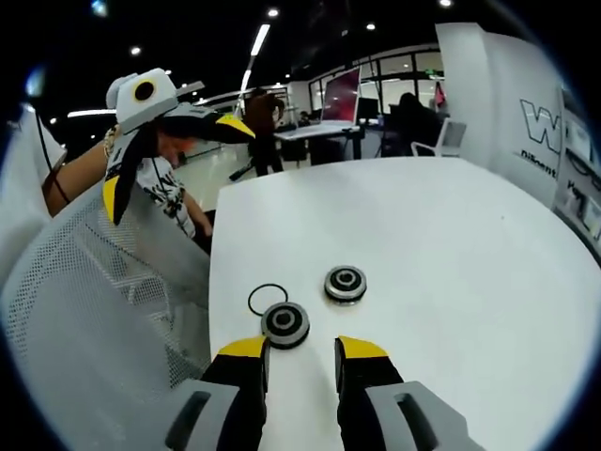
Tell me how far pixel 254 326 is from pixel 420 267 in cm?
19.8

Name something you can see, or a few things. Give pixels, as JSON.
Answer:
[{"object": "ring", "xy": [268, 299]}]

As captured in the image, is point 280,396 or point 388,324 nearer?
point 280,396

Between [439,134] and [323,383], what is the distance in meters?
1.556

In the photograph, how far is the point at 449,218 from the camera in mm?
279

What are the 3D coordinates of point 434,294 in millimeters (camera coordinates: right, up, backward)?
(141, -61, -174)

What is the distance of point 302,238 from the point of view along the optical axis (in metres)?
0.281

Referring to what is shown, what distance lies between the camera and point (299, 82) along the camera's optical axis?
10.965 feet

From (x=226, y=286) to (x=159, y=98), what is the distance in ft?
0.788

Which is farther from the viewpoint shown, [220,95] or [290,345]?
[220,95]

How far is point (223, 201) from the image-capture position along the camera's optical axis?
1.399 ft

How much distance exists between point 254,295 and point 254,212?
0.192 m

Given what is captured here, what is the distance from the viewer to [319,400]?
0.115 meters

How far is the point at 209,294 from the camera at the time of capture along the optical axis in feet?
0.703

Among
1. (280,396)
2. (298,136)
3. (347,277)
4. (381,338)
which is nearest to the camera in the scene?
(280,396)

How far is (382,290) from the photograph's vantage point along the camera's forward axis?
0.633ft

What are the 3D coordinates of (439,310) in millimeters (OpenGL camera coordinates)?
(139, -74, -158)

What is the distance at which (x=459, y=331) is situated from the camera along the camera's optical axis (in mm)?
133
